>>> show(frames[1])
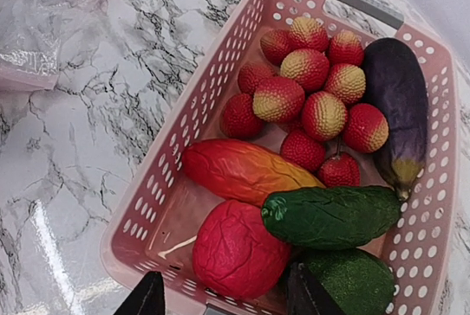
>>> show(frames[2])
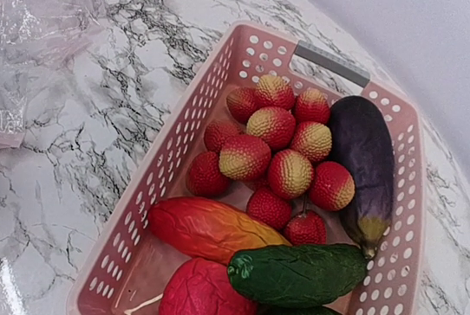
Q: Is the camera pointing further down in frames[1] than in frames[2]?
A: yes
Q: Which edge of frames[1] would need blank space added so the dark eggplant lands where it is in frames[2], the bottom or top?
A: top
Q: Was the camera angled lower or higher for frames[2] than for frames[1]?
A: higher
